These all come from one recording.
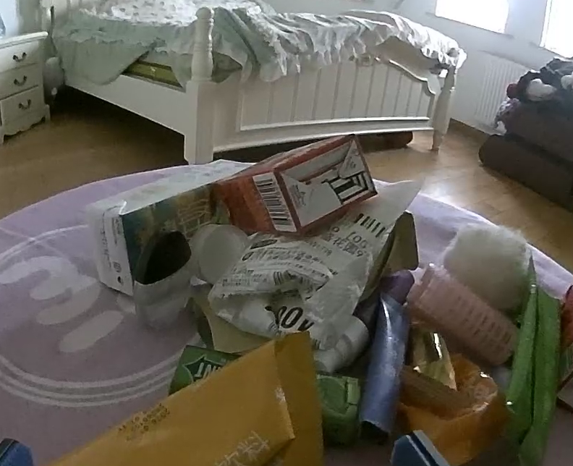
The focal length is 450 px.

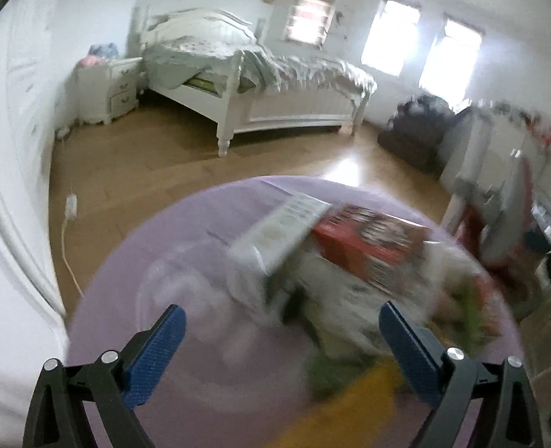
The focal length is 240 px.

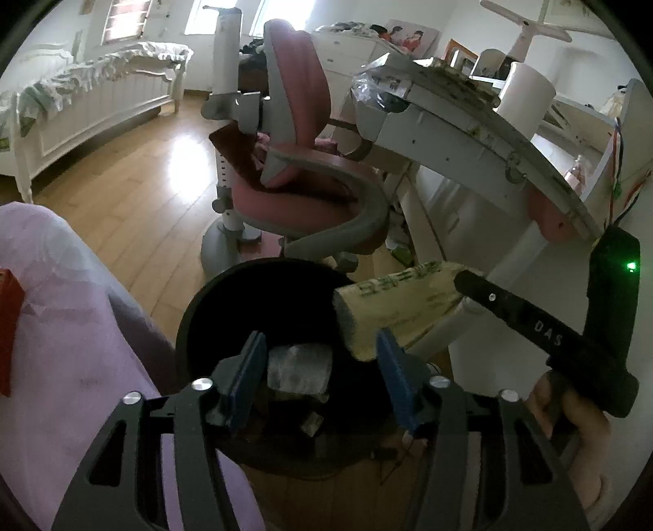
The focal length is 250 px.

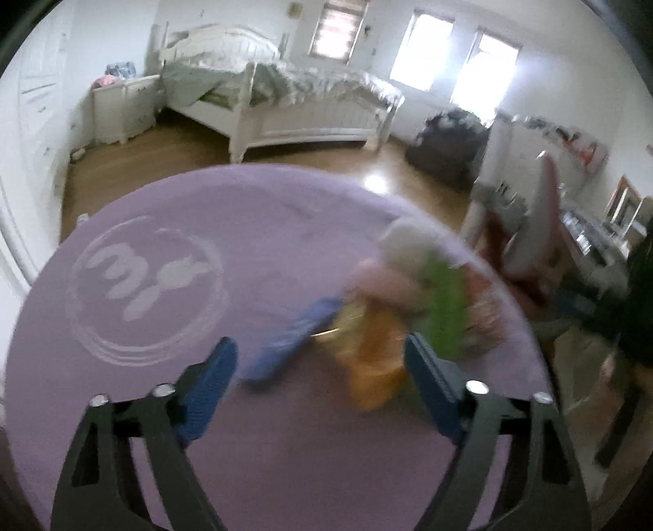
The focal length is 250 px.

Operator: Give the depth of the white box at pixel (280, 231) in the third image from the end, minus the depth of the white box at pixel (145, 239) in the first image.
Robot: -33mm.
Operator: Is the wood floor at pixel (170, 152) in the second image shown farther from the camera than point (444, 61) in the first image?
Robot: No.
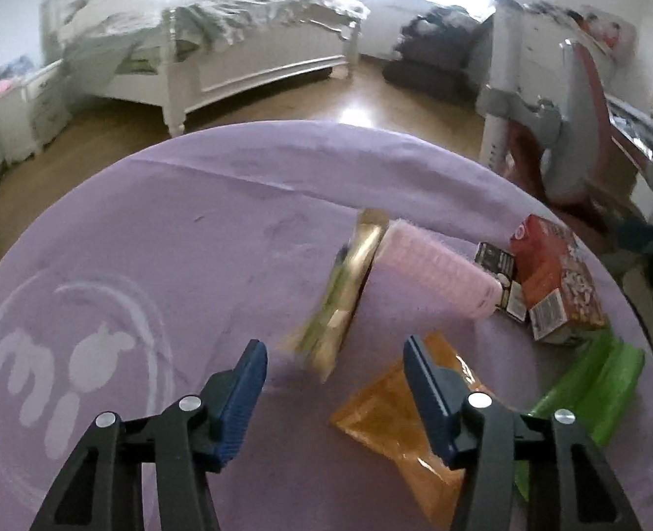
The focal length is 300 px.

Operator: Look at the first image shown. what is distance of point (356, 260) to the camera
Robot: 208mm.
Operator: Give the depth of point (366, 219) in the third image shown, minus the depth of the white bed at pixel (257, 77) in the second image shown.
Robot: -855mm.
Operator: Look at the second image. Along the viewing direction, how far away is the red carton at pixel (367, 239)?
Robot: 182mm.
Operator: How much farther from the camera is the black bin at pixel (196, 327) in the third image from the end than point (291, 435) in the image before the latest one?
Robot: 144mm.
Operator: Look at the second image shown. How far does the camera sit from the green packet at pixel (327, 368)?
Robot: 149mm.
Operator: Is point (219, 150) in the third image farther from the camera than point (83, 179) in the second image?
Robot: No.
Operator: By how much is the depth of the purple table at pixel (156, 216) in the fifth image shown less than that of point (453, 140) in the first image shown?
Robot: 3180mm.
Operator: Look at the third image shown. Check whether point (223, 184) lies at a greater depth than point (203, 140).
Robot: No.
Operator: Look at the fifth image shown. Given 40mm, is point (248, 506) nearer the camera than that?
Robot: No.
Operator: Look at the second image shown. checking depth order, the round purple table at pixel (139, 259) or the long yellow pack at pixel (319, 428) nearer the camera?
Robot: The long yellow pack.
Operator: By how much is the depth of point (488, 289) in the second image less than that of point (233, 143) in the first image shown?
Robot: 1590mm.
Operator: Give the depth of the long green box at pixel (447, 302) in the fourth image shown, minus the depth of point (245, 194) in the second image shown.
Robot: -106mm.
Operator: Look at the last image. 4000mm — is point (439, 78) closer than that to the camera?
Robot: Yes.
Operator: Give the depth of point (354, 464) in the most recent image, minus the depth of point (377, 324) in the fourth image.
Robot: -78mm.
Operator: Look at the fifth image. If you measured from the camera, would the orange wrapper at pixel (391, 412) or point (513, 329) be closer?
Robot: The orange wrapper at pixel (391, 412).
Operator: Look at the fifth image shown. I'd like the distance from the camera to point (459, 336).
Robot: 150mm.
